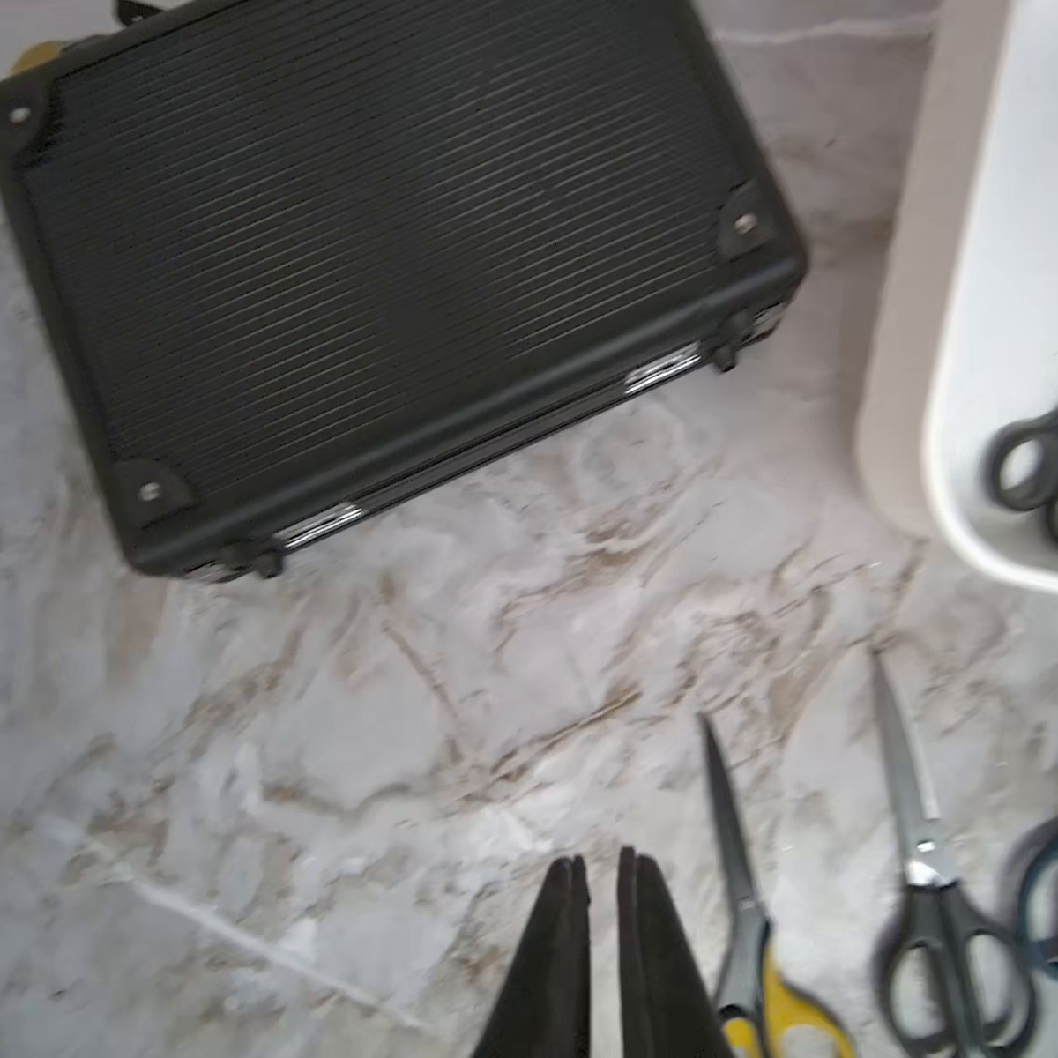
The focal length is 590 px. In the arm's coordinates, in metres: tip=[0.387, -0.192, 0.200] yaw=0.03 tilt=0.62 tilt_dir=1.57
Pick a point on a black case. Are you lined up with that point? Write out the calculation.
Black case: pixel (383, 229)
Where the gripper would land, going straight down: (600, 723)
Error right in the picture ≈ -0.084 m
Error up in the picture ≈ 0.184 m
Picture right, in the arm's axes = (cos(yaw), sin(yaw)) = (cos(0.03), sin(0.03)) = (1.000, 0.030)
Picture up, in the arm's axes = (-sin(yaw), cos(yaw)) = (-0.030, 1.000)
Move = error right × picture right + error up × picture up = -0.084 × (1.000, 0.030) + 0.184 × (-0.030, 1.000) = (-0.090, 0.181) m
Goal = tip + move = (0.387, -0.192) + (-0.090, 0.181) = (0.297, -0.011) m
Length of the move = √((-0.090)² + 0.181²) = 0.202 m
Lined up (within 0.02 m)? 0.202 ≥ 0.02, so no
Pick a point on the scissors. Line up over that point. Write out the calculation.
Scissors: pixel (1054, 443)
Where the gripper would land, going straight down: (600, 723)
Error right in the picture ≈ 0.209 m
Error up in the picture ≈ 0.118 m
Picture right, in the arm's axes = (cos(yaw), sin(yaw)) = (cos(0.03), sin(0.03)) = (1.000, 0.030)
Picture up, in the arm's axes = (-sin(yaw), cos(yaw)) = (-0.030, 1.000)
Move = error right × picture right + error up × picture up = 0.209 × (1.000, 0.030) + 0.118 × (-0.030, 1.000) = (0.205, 0.124) m
Goal = tip + move = (0.387, -0.192) + (0.205, 0.124) = (0.592, -0.068) m
Length of the move = √(0.205² + 0.124²) = 0.240 m
Lined up to begin with (within 0.02 m)? 0.240 ≥ 0.02, so no
